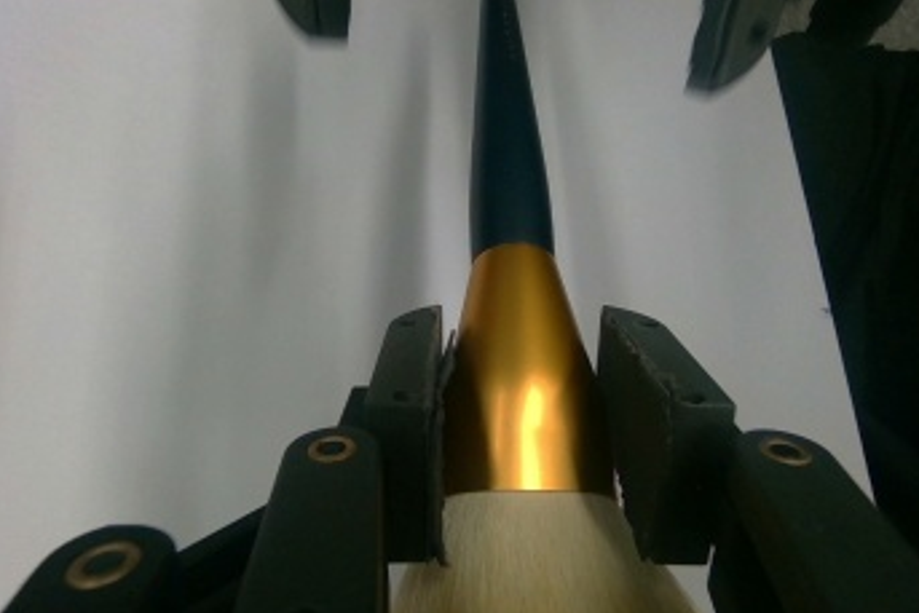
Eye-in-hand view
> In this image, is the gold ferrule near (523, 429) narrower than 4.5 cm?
yes
